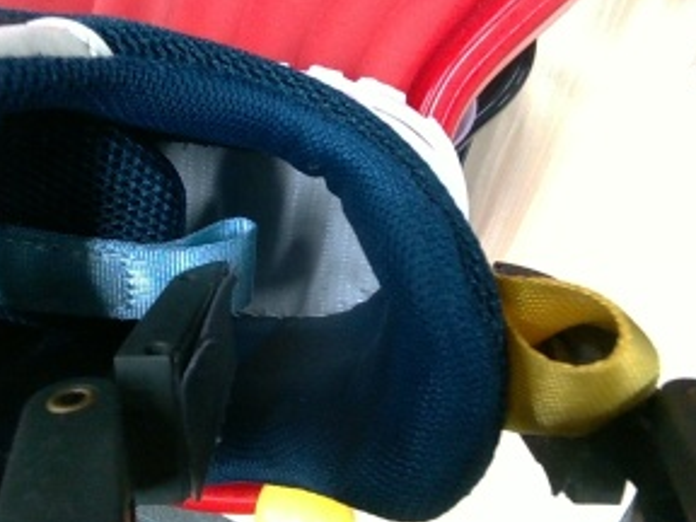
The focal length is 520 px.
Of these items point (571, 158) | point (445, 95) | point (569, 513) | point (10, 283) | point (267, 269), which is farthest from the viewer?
point (569, 513)

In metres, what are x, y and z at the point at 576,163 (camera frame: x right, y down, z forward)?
(0.190, -0.082, 0.453)

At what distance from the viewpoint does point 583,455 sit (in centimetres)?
7.7

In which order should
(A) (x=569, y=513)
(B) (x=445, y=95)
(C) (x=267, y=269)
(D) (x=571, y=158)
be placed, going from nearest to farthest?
(C) (x=267, y=269) < (B) (x=445, y=95) < (D) (x=571, y=158) < (A) (x=569, y=513)

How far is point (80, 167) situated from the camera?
9.5cm

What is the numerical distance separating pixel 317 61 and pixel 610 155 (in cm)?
35.6

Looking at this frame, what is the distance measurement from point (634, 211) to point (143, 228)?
44.4cm

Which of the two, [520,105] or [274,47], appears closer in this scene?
[274,47]

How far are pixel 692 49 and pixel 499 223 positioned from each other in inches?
7.68

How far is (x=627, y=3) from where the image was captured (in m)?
0.43

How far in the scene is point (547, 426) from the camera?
76 millimetres

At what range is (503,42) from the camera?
167 mm

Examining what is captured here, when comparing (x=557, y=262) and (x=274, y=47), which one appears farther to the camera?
(x=557, y=262)

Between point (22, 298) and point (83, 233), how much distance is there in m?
0.02

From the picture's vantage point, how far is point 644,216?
1.478 ft

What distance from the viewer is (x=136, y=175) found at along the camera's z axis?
99mm

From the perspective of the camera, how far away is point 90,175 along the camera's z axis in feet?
0.32

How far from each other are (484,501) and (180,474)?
1.639 ft

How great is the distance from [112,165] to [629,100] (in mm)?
454

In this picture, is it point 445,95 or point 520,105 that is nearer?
point 445,95

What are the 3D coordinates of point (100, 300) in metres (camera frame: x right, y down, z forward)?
(-0.054, 0.009, 0.111)

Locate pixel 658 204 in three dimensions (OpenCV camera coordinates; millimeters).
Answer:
(253, -46, 448)

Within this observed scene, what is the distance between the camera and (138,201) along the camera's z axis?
10.3 centimetres
